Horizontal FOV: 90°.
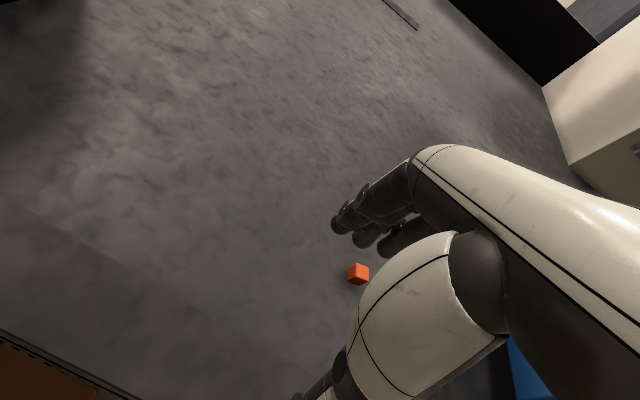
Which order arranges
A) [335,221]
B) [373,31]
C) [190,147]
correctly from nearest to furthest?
[335,221]
[190,147]
[373,31]

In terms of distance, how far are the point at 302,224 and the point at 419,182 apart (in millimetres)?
395

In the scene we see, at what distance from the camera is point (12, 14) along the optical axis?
451 millimetres

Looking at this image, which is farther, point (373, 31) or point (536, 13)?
point (536, 13)

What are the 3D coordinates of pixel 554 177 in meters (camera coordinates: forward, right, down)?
(1.319, 0.964, -0.092)

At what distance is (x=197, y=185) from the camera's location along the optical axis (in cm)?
46.7

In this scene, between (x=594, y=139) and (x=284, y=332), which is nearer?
(x=284, y=332)

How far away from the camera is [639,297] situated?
0.200ft

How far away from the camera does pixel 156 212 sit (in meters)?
0.417

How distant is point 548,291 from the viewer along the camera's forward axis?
0.243 feet

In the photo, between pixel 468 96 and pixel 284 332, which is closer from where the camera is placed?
pixel 284 332

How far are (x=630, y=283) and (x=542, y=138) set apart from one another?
178.2 cm

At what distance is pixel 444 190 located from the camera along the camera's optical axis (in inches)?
4.89

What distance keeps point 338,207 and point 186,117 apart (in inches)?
11.77

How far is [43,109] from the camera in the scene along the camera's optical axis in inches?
16.08

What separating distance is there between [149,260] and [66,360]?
13.2 cm

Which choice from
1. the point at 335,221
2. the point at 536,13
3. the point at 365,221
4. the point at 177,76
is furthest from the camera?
the point at 536,13

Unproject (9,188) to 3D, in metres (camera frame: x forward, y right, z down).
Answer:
(0.349, -0.337, -0.013)

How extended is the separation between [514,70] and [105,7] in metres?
2.120

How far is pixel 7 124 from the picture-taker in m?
0.379

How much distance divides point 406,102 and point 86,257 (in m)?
0.879

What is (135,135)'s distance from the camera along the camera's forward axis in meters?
0.456

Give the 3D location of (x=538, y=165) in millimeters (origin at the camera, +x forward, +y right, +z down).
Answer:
(1290, 879, -139)
